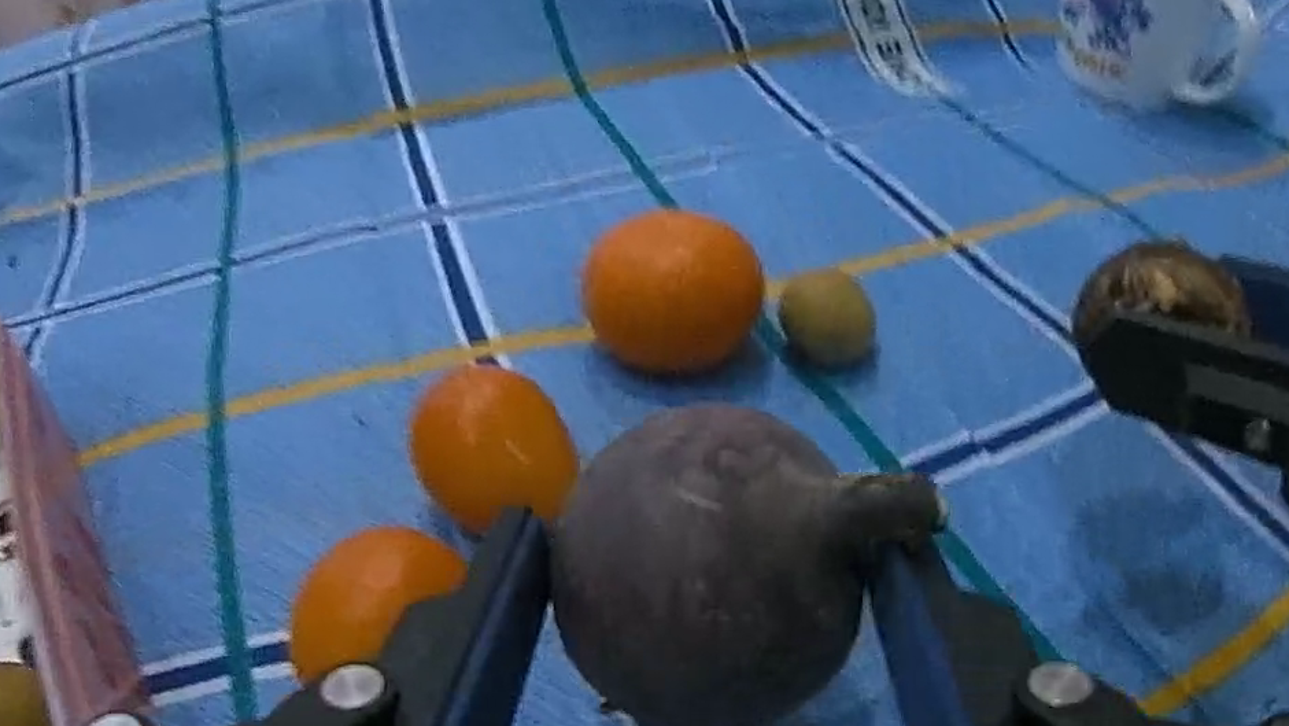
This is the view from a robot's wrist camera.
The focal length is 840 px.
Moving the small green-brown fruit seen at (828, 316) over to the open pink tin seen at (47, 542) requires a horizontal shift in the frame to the left.
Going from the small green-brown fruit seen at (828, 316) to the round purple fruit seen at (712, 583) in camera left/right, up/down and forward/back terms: 3 centimetres left, 3 centimetres down and 12 centimetres back.
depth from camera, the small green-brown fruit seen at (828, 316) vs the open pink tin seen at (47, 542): farther
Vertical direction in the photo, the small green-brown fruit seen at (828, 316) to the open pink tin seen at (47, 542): down.
